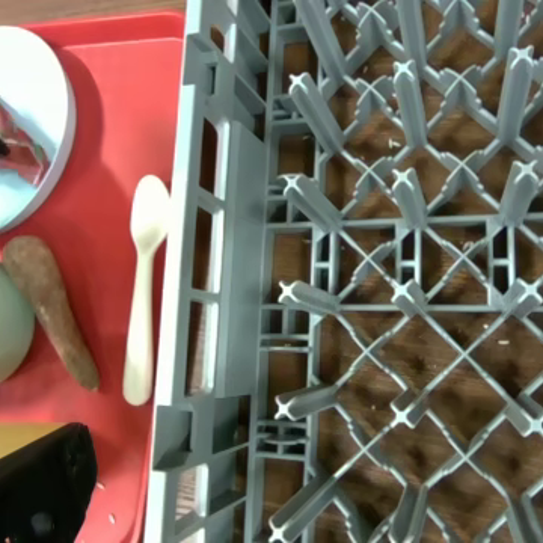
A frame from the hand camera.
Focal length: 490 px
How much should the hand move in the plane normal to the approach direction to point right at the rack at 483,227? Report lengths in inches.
3.5 right, then 1.0 down

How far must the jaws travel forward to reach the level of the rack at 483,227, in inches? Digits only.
7.9

